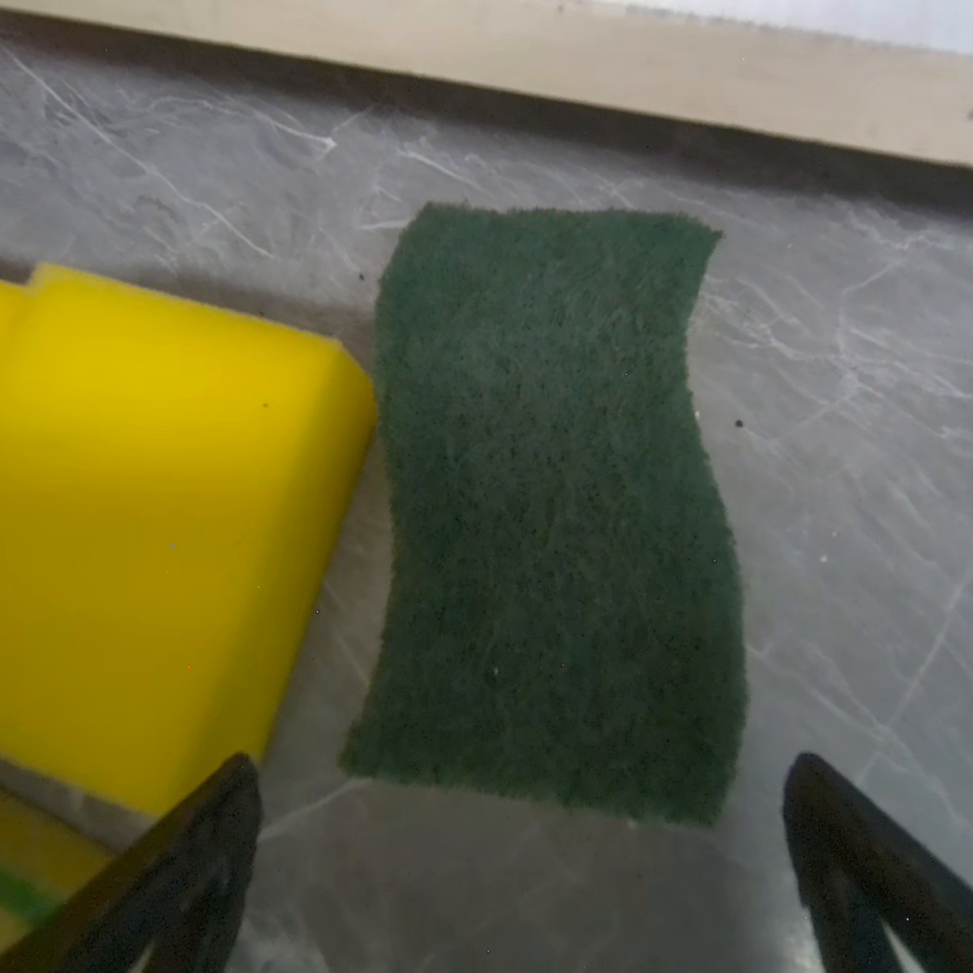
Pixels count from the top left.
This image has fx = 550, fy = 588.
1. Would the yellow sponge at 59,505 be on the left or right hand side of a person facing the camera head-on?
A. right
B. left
A
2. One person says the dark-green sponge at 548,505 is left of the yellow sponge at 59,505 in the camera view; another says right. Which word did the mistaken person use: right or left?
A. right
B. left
B
